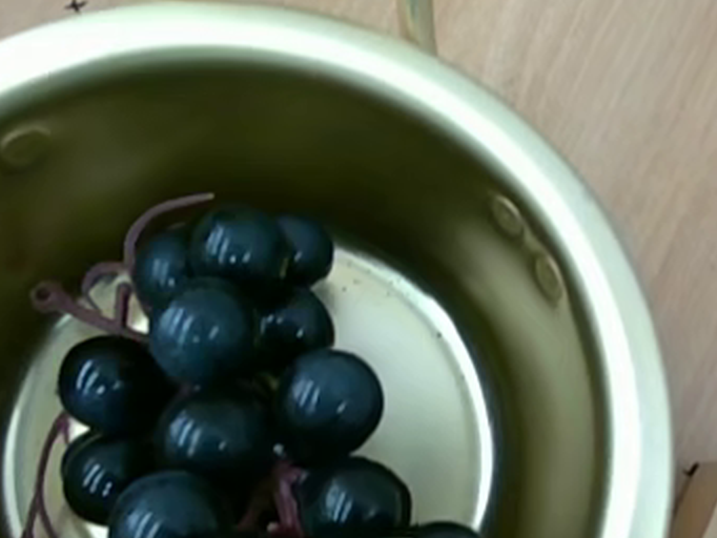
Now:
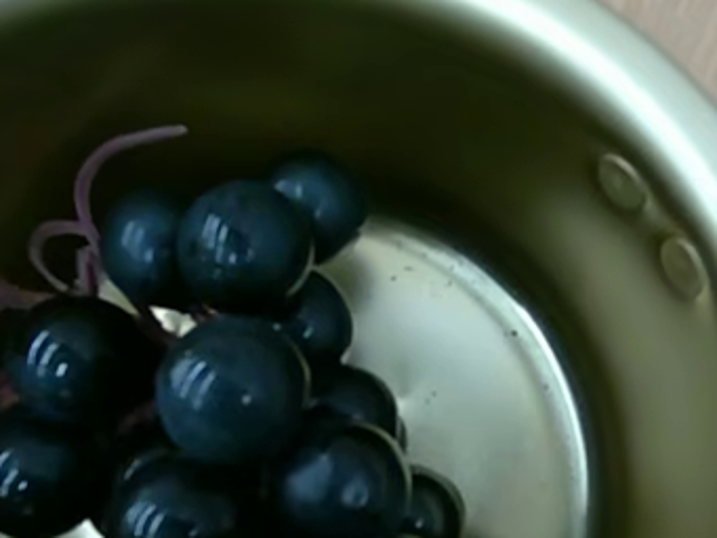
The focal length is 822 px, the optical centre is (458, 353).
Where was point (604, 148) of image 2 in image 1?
[495, 192]
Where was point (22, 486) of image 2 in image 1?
moved
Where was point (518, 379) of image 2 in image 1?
[441, 370]
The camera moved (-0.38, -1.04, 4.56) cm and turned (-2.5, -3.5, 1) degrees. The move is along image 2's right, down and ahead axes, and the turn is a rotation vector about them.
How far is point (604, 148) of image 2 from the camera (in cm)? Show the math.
Same point in image 1: (495, 192)
Lens distortion: small
Corrected for the turn = (495, 192) rotated by (2.5, 3.5, -1) degrees = (543, 153)
Parallax in x = 543 − 604 = -61 px
Pixels from centre = 543 − 458 = 85 px
Depth = (focal length × move right − pixels from centre × move ahead) ÷ parallax = (822 × (-0.38) − 85 × 4.56) ÷ (-61) = (-312.36 − 387.6) ÷ (-61) = -699.96 ÷ (-61) = 11.5 cm
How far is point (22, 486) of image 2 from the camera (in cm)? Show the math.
Same point in image 1: it moved, so can't triangulate
Depth ≈ 12.2 cm
